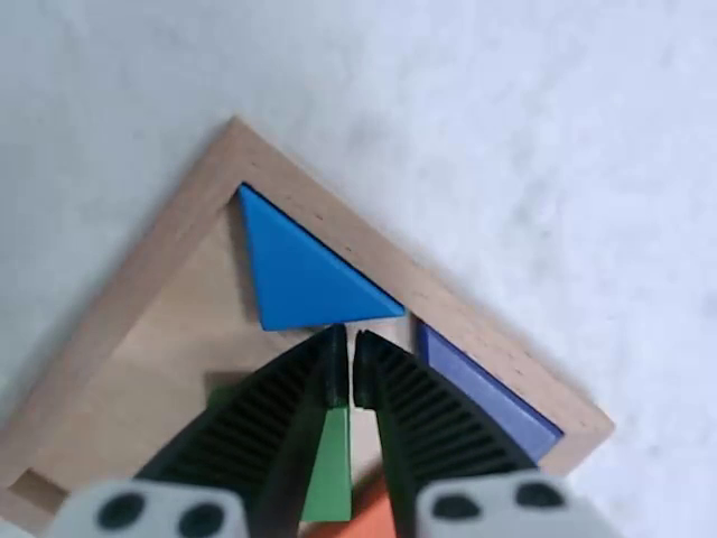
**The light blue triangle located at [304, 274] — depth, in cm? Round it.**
about 11 centimeters

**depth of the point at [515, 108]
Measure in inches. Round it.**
about 5 inches

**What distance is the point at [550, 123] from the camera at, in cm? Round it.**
about 12 centimeters

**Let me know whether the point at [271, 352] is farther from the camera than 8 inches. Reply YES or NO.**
NO

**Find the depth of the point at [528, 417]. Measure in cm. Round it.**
about 13 centimeters

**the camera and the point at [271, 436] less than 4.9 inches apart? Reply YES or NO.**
YES

